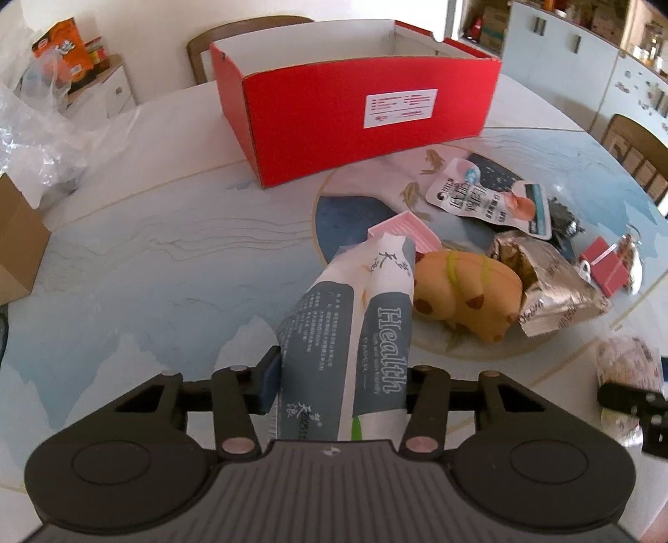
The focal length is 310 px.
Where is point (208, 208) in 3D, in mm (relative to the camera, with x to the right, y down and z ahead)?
(-111, -64, 263)

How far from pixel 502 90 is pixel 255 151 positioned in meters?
0.52

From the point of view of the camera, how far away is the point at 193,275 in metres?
0.22

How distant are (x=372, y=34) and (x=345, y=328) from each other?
0.45 m

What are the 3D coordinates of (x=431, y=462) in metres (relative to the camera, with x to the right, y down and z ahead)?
(0.021, 0.038, 0.054)

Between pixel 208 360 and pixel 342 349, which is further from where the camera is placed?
pixel 208 360

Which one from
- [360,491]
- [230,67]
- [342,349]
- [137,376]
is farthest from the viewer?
[230,67]

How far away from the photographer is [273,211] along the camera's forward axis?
0.841 ft

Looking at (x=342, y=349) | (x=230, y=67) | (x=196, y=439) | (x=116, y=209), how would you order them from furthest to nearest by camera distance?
(x=116, y=209)
(x=230, y=67)
(x=196, y=439)
(x=342, y=349)

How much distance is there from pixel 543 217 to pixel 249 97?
0.843ft

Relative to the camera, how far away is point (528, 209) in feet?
0.77

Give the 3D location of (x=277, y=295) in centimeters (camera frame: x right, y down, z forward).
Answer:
(-3.6, 1.2, 21.1)

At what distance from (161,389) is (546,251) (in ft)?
0.75

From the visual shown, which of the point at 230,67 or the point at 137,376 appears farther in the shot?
the point at 230,67

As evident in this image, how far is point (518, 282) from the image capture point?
161 mm

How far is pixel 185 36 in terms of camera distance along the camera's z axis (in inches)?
29.98

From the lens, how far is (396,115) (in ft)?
0.86

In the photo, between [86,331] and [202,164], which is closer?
[86,331]

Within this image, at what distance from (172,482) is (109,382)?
0.18 m

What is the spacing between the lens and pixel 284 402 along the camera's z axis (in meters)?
0.11

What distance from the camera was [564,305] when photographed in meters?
0.16

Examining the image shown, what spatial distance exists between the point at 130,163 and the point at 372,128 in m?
0.30

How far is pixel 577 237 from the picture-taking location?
24.0 cm
